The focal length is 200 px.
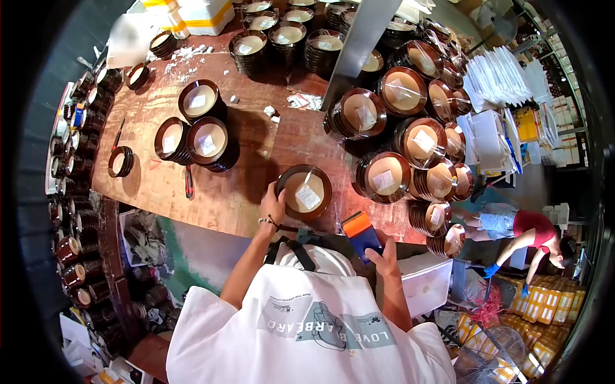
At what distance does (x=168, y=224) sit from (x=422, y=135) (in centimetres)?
193.5

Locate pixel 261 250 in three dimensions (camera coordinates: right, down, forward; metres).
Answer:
(-0.147, 0.148, 0.488)

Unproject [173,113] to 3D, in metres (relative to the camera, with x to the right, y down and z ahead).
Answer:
(-0.724, -0.404, 0.728)

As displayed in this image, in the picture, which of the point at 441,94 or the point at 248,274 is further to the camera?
the point at 441,94

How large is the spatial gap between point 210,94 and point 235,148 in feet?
0.81

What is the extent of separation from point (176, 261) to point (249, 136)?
1.43m

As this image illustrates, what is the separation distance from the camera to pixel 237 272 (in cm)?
43.6

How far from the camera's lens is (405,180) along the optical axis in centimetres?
58.6

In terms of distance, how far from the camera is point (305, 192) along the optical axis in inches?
24.15

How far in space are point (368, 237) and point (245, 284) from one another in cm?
32.2

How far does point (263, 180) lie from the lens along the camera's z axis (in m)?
0.79

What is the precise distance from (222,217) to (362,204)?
61.2 cm

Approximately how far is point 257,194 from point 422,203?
68.6 cm

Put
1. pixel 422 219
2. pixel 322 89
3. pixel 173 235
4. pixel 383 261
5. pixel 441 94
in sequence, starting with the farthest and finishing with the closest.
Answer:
pixel 173 235 > pixel 322 89 > pixel 422 219 > pixel 441 94 > pixel 383 261

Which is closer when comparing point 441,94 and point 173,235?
point 441,94

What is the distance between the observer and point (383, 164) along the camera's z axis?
1.954 ft

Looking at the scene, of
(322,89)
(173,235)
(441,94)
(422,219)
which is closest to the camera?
(441,94)

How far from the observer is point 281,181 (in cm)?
58.5

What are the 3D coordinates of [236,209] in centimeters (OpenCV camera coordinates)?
(-34.7, 6.8, 79.9)

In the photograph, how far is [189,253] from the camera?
1411 mm

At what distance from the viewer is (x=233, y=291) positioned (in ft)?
1.34

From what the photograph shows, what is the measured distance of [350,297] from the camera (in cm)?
36.6

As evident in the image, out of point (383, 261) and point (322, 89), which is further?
point (322, 89)
